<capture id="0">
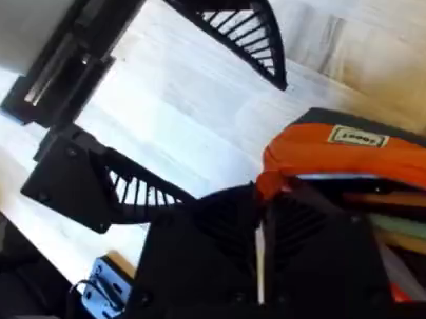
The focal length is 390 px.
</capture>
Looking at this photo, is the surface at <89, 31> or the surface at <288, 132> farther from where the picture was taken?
The surface at <288, 132>
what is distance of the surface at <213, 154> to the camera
About 382 millimetres
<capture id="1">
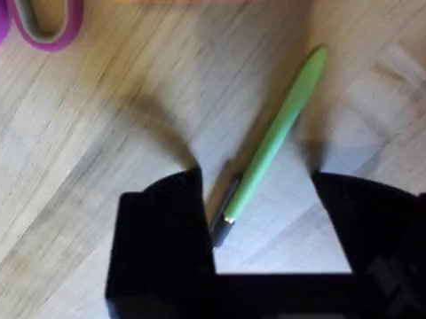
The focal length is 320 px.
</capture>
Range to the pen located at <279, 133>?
About 196 millimetres
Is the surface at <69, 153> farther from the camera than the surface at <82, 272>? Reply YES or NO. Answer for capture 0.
NO
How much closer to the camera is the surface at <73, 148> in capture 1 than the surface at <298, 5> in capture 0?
129 millimetres
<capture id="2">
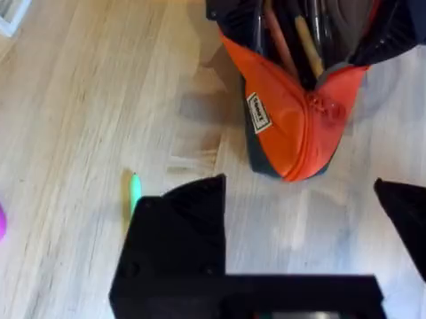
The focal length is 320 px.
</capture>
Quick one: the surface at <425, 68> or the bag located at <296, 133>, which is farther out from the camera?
The surface at <425, 68>
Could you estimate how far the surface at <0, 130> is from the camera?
About 337 millimetres
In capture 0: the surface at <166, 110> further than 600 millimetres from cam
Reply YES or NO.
NO
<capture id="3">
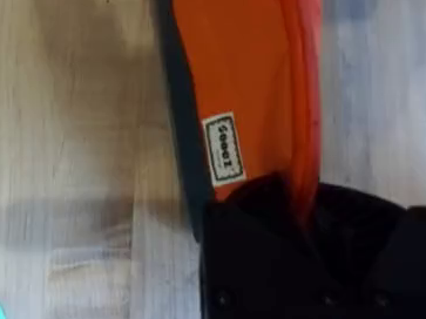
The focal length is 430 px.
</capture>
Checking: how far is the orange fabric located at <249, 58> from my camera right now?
About 197 millimetres
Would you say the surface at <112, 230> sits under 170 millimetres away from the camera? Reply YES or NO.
NO
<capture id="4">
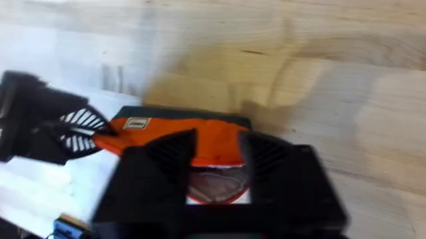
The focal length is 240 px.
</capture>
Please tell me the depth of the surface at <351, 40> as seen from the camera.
About 285 millimetres
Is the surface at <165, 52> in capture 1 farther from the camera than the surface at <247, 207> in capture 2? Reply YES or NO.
NO
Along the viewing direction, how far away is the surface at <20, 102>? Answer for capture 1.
About 186 millimetres
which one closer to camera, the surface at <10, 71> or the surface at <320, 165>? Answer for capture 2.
The surface at <320, 165>
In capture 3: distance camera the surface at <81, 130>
About 261 millimetres
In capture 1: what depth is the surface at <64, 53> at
About 178 millimetres
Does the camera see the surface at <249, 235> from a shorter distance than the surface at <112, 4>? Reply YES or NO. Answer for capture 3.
YES
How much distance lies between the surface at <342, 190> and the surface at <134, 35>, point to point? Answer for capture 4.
About 375 millimetres
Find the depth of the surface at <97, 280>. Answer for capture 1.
About 242 millimetres
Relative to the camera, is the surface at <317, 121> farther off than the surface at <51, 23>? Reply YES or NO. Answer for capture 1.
YES
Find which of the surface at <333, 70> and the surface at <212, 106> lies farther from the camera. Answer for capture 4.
The surface at <212, 106>
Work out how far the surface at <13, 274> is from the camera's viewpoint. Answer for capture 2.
About 312 millimetres
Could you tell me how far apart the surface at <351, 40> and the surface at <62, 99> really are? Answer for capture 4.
About 349 millimetres
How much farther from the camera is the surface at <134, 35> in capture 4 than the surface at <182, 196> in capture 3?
120 millimetres
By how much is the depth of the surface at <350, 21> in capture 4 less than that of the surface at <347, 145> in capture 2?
57 millimetres
